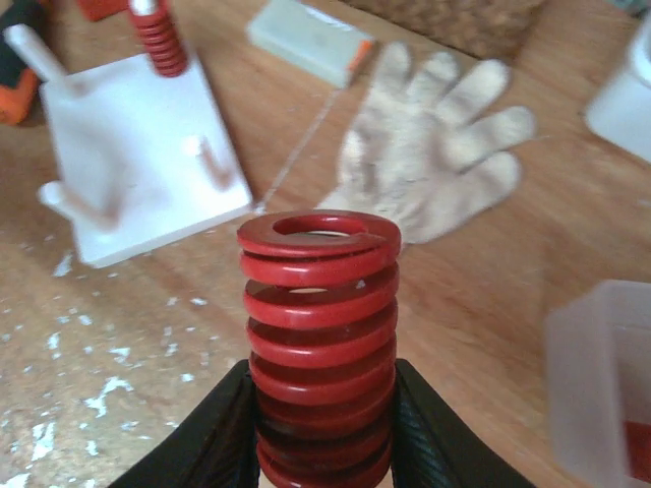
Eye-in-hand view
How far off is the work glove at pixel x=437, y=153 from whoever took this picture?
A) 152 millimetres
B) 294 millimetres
B
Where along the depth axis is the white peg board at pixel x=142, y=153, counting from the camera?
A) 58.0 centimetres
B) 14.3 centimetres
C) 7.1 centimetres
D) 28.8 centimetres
D
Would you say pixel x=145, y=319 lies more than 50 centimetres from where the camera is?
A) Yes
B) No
B
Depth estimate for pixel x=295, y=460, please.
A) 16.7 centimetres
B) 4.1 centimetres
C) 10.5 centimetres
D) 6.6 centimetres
D
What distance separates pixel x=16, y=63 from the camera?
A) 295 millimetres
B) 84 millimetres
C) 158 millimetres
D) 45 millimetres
A
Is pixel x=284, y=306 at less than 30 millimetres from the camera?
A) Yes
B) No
B
